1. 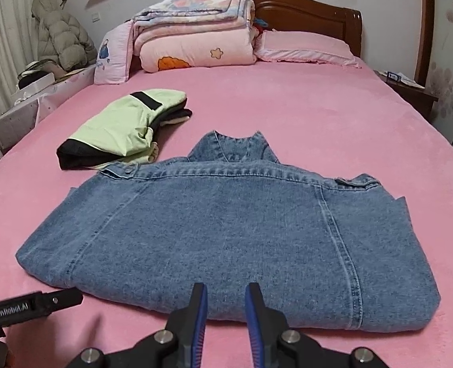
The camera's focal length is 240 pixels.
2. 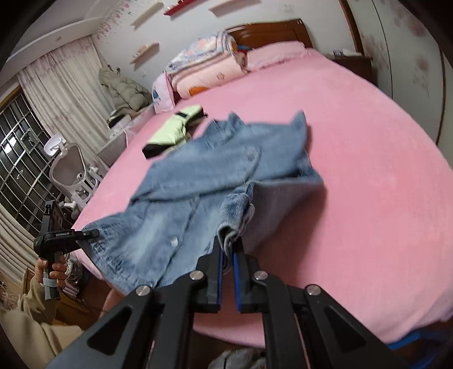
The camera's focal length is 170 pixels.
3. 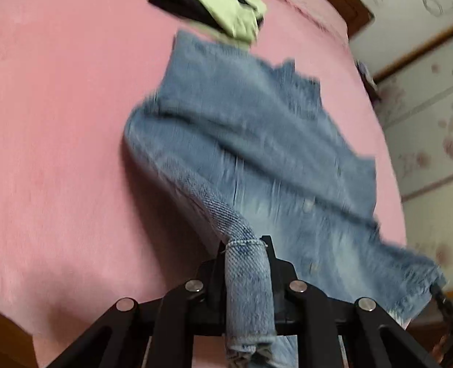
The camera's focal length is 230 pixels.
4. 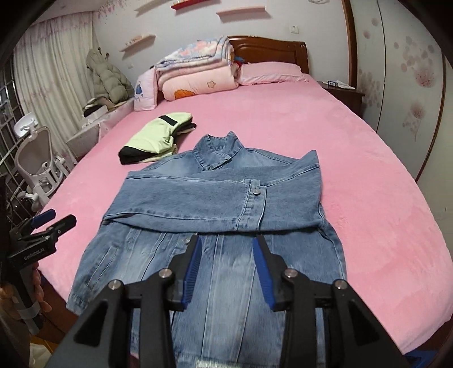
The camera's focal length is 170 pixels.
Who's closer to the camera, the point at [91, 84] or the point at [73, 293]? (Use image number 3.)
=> The point at [73, 293] is closer.
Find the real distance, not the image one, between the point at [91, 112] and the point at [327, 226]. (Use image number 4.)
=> roughly 2.070 metres
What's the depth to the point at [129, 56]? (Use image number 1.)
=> 1.174 metres or so.
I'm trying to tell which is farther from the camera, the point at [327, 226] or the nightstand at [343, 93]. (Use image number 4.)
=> The nightstand at [343, 93], I'd say.
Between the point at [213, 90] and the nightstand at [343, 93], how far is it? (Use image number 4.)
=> It's about 1.223 metres.
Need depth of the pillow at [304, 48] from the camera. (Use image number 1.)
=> About 1.250 metres.
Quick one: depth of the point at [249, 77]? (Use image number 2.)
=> Maybe 1.091 metres.
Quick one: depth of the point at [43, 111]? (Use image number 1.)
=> The camera is 0.996 metres from the point at [43, 111].
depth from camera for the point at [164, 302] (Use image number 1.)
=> The point at [164, 302] sits about 0.209 metres away.
